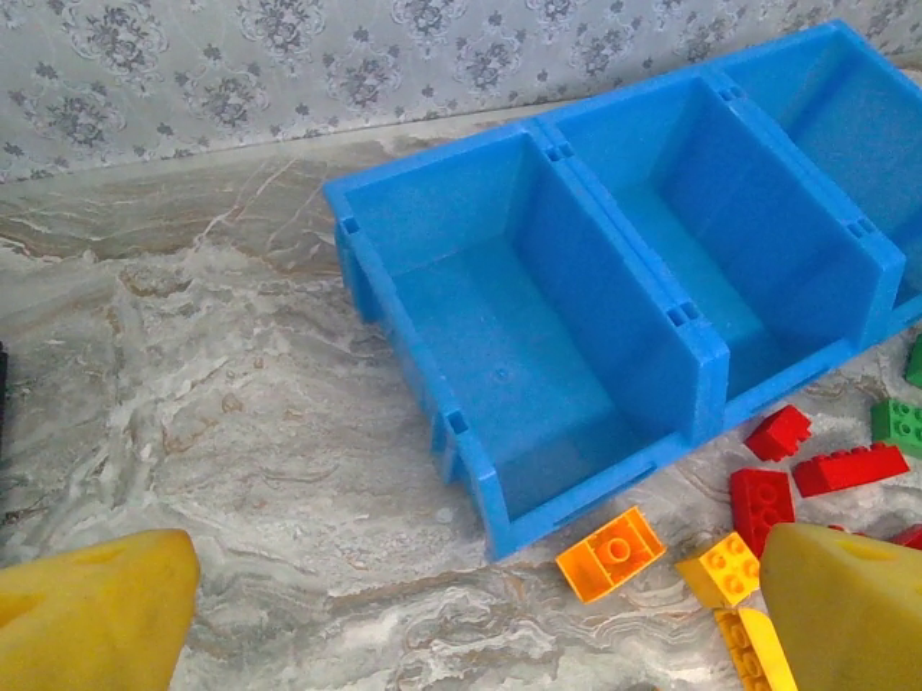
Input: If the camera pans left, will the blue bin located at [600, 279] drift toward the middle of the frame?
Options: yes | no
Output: no
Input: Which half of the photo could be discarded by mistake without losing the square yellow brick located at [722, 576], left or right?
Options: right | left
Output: left
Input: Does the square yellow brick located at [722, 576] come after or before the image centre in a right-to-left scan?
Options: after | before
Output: before
